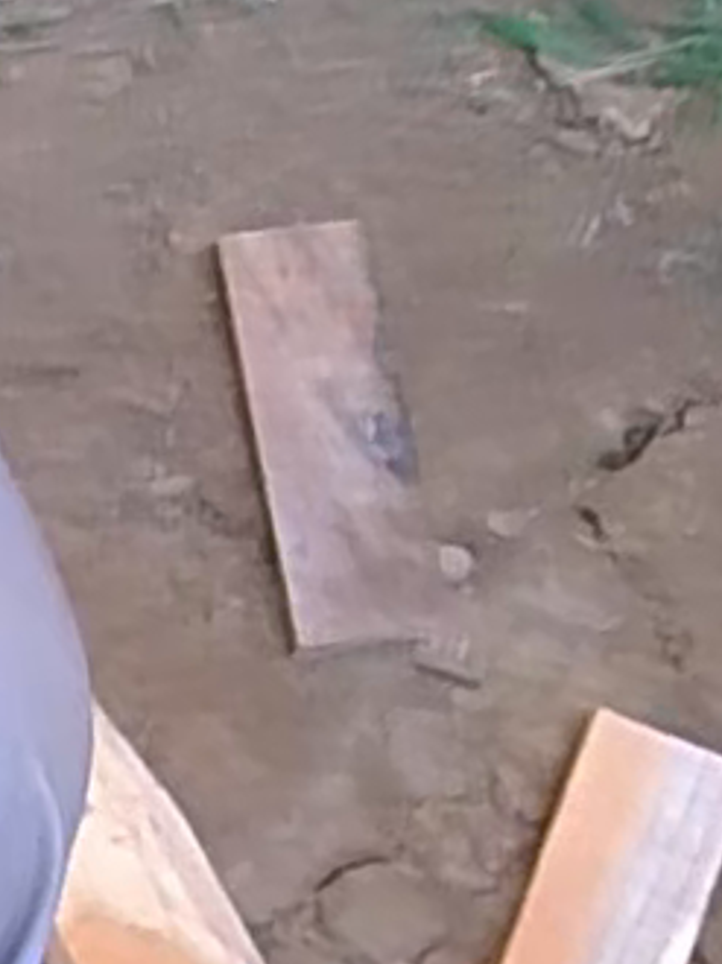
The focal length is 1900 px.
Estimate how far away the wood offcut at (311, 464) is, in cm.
73.5
